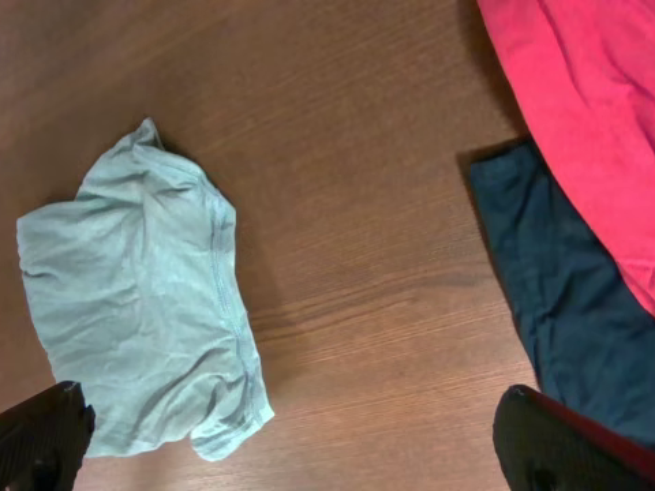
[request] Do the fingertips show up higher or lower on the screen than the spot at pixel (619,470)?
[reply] higher
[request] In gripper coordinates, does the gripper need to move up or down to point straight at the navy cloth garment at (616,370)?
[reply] down
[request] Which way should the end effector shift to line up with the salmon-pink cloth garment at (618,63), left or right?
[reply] right
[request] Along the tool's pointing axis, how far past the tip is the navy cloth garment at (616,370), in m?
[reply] 0.164
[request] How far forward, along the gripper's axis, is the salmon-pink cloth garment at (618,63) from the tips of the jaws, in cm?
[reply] 21.3
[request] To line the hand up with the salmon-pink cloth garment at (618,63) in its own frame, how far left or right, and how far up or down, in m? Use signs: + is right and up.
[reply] 0.194, 0.061
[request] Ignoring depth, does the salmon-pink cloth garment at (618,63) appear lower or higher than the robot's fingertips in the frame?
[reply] higher
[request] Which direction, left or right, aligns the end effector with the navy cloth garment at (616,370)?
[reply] right
